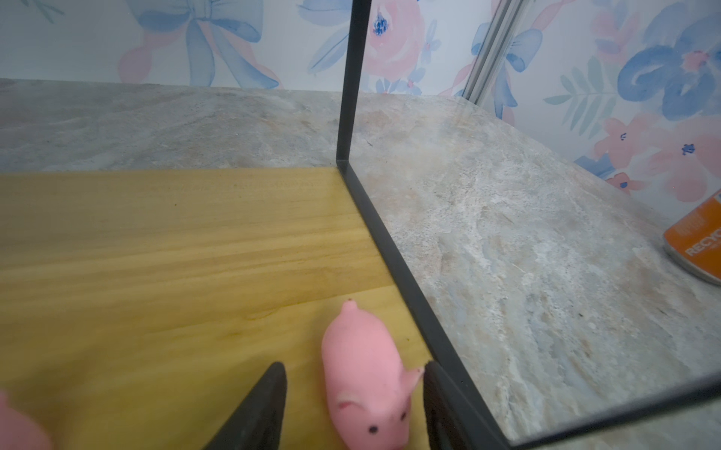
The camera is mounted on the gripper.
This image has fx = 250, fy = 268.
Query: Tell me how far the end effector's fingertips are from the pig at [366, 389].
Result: 12 mm
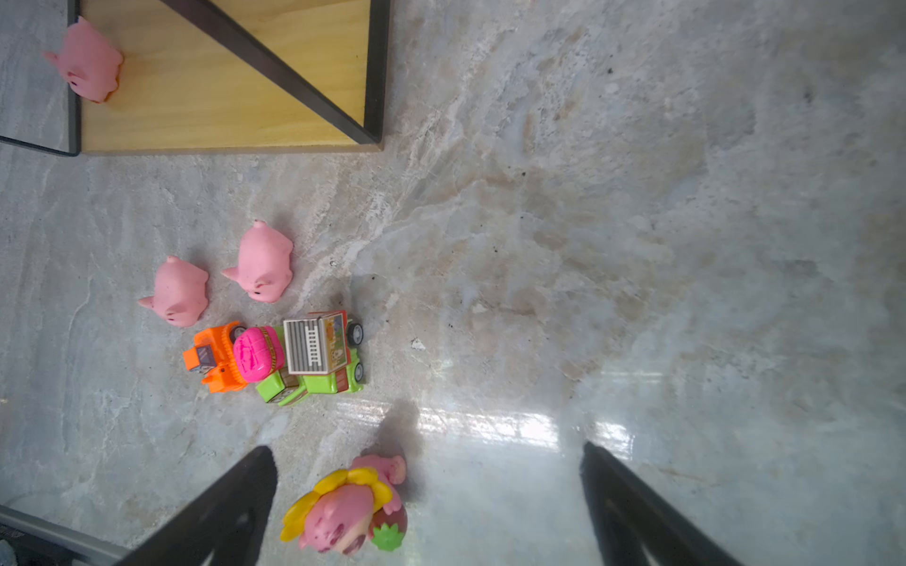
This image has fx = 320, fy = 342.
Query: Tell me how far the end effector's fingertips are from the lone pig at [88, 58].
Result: 348 mm
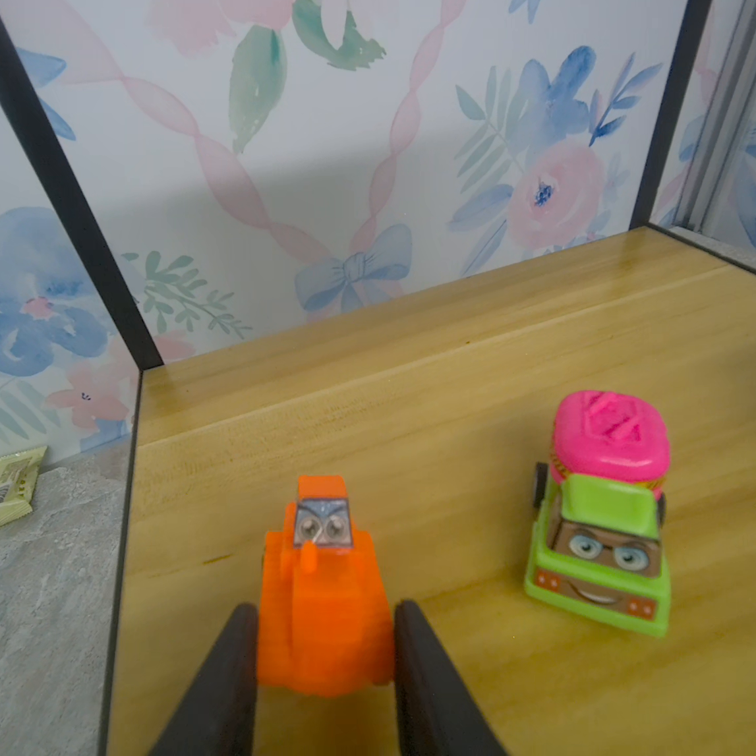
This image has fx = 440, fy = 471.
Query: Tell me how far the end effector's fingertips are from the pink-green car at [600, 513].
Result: 67 mm
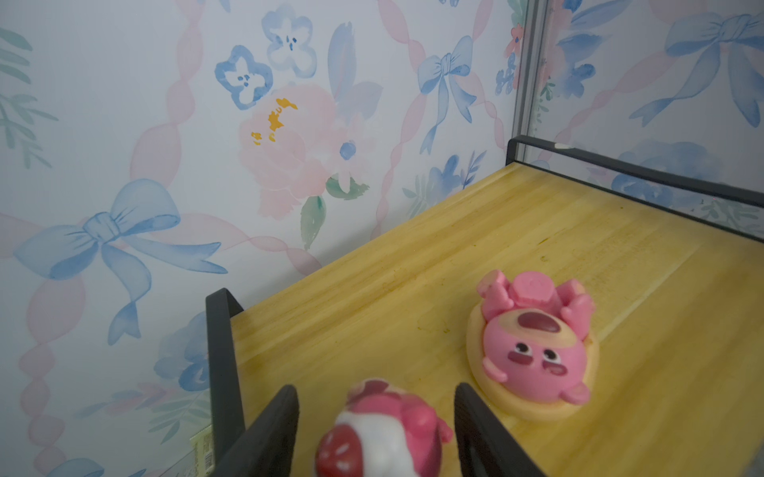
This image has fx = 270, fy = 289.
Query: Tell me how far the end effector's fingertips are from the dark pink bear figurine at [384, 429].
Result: 27 mm
